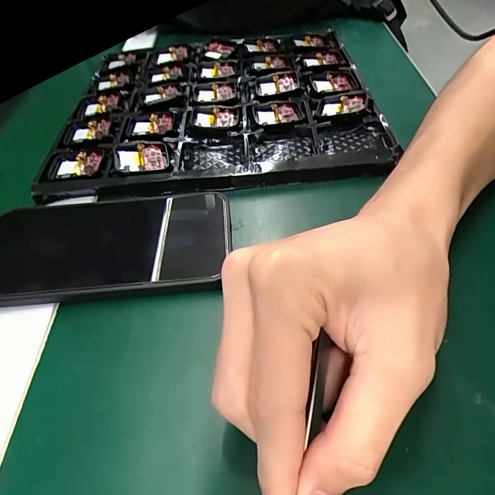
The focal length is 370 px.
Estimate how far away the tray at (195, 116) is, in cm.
35.8
